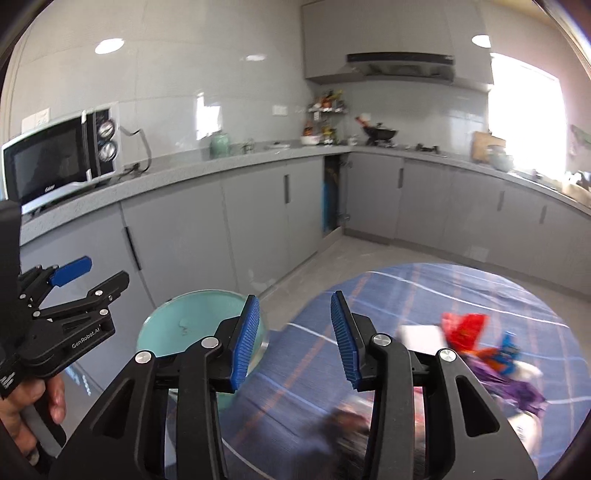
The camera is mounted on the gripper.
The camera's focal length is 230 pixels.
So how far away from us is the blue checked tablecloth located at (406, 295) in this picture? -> It's 34.6 centimeters away.
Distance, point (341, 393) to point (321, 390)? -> Straight line: 2.2 centimeters.
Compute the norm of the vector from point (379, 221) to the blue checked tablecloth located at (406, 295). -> Best guess: 153.8 centimeters.
